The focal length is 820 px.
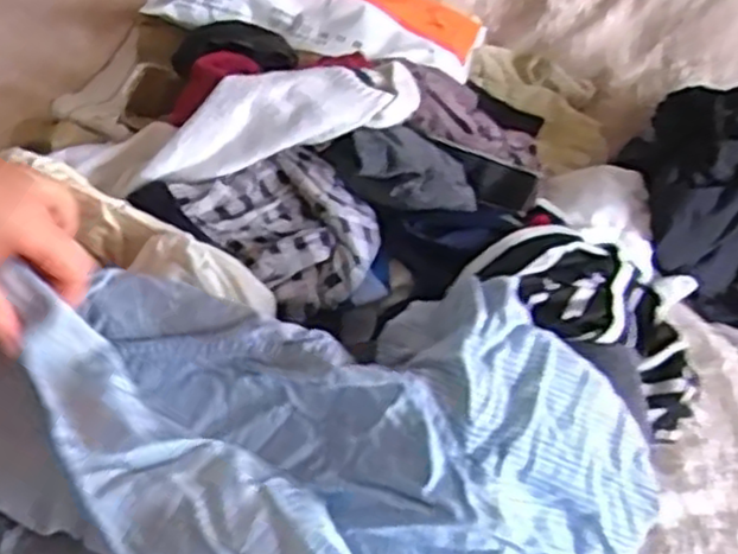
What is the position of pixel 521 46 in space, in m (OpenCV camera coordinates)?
(0.127, -0.200, 0.726)

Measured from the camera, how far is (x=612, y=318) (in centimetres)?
49.7

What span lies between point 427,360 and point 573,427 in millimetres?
71

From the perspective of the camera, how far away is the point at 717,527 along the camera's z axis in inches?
20.90

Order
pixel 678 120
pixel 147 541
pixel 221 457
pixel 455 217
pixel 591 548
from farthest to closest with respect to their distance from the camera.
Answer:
pixel 678 120, pixel 455 217, pixel 591 548, pixel 221 457, pixel 147 541

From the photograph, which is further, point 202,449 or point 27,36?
point 27,36

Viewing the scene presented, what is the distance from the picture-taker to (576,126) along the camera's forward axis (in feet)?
2.303

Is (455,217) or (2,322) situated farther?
(455,217)

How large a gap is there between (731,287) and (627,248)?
10.1cm

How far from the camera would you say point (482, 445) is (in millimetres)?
394

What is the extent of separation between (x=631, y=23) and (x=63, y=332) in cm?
56.5

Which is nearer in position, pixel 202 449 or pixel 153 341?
pixel 202 449

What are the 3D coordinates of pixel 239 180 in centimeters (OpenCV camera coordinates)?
(-8.3, -6.1, 51.0)

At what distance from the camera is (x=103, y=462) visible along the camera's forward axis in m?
0.346

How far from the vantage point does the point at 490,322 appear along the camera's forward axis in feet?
1.387

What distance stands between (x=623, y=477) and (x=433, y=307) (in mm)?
112

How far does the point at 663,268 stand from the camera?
0.598 metres

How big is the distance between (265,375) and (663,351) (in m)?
0.233

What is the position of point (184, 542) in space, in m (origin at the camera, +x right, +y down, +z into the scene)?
(-0.074, 0.103, 0.330)

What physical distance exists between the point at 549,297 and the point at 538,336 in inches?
2.72

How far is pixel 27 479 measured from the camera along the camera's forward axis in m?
0.367

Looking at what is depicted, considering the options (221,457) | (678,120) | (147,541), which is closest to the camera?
(147,541)

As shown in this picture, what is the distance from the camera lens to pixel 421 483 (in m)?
0.384
